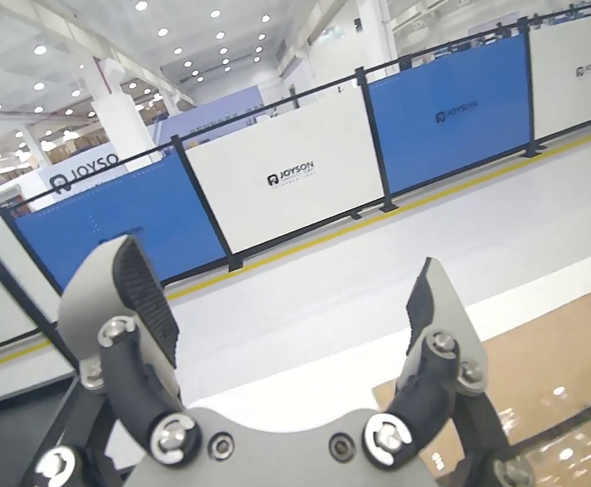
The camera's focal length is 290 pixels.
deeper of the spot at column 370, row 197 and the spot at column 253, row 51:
The spot at column 253, row 51.
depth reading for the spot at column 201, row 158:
215 cm.
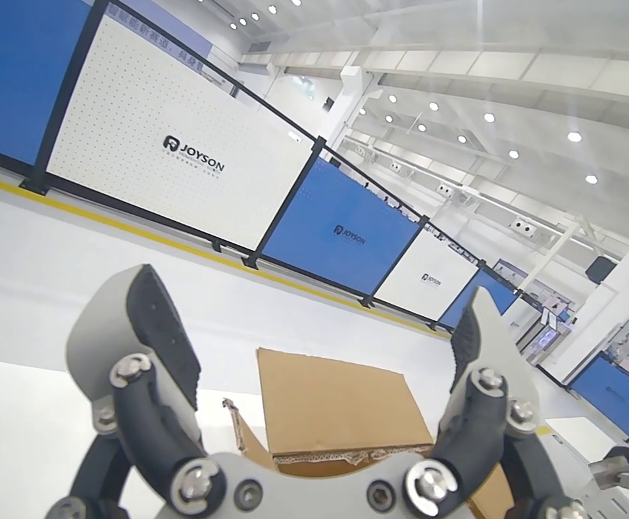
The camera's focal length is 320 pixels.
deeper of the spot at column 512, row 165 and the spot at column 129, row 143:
The spot at column 512, row 165.
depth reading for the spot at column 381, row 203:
287 cm.
